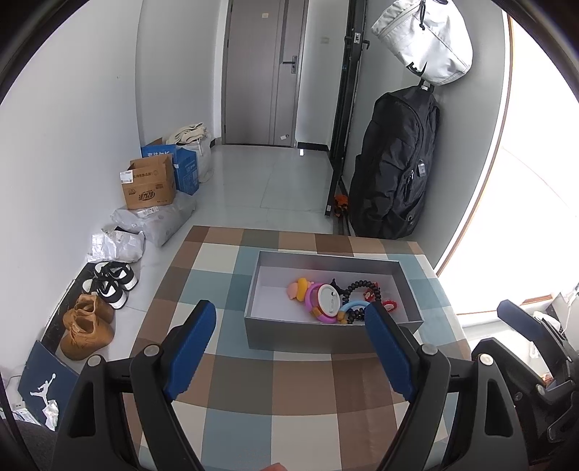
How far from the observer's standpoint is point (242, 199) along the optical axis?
1.346 meters

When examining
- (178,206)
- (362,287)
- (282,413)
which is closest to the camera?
(282,413)

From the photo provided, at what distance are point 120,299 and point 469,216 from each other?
3.598 ft

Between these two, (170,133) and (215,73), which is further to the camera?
(215,73)

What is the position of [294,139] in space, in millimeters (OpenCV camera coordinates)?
(60, -1217, 2321)

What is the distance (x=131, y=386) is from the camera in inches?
2.03

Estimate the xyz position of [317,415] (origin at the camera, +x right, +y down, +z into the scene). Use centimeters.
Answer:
(2.8, 16.3, 17.0)

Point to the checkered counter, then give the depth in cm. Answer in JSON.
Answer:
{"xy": [232, 399], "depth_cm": 17.7}

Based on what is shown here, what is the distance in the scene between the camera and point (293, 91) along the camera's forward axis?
6.415ft

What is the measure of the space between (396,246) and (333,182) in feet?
2.728

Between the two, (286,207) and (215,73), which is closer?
(286,207)

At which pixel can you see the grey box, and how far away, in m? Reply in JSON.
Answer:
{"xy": [264, 337], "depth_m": 0.207}

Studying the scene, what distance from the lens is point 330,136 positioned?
2271 mm

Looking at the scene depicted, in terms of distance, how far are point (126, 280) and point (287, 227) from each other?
810 millimetres

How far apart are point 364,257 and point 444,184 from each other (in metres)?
0.305

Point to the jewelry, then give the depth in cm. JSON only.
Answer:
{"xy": [333, 299], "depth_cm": 26.7}

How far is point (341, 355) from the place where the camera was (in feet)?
0.737

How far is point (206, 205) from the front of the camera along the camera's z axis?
4.134ft

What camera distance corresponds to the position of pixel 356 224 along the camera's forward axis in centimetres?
65.0

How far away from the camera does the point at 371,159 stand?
0.537 meters
